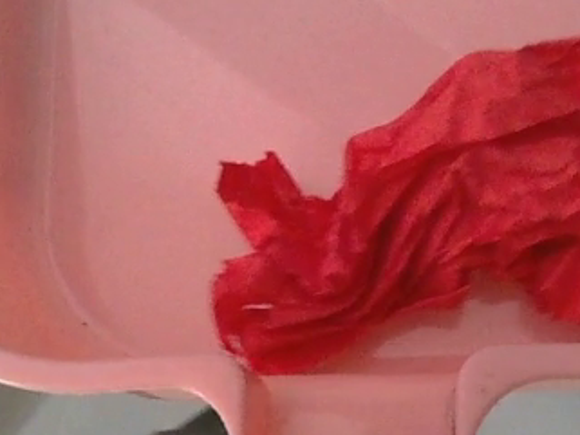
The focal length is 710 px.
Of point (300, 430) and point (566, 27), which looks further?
point (566, 27)

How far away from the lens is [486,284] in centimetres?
10.8

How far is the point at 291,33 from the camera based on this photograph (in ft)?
0.433

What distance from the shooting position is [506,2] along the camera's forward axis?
12.6 cm

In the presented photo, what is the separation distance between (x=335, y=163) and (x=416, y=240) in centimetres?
2.7

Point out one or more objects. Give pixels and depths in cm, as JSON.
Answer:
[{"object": "crumpled red paper scrap", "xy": [458, 204], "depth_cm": 10.2}, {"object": "pink dustpan", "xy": [140, 123], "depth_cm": 13.1}]

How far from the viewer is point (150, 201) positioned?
126 mm

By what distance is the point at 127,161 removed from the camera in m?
0.129

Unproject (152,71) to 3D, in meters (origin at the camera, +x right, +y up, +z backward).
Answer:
(-0.025, 0.026, -0.134)

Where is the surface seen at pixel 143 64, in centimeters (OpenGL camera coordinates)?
(-2.6, 2.8, -13.5)

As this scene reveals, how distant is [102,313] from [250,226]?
0.101ft

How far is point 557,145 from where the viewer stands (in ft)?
0.331

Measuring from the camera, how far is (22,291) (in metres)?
0.116

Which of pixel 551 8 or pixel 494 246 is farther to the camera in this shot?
pixel 551 8

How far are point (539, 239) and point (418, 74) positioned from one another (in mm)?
41

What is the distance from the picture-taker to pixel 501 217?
9.9 centimetres

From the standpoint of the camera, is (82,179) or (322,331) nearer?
(322,331)

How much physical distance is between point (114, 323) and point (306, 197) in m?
0.039
